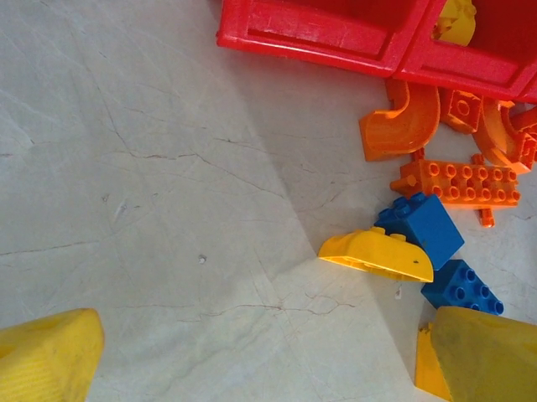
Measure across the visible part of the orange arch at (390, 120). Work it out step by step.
Actual size ~ 6.1 cm
Endpoints: (359, 120), (439, 120)
Apparent size = 439 - 359 = 80 px
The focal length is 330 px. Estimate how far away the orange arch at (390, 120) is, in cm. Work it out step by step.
Distance from the camera = focal length * actual size / apparent size = 330 * 6.1 / 80 = 25.2 cm
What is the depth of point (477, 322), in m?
0.08
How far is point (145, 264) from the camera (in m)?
0.17
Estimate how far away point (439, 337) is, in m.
0.09
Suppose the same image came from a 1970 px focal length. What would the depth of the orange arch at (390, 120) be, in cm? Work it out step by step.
Distance from the camera = focal length * actual size / apparent size = 1970 * 6.1 / 80 = 150.2 cm
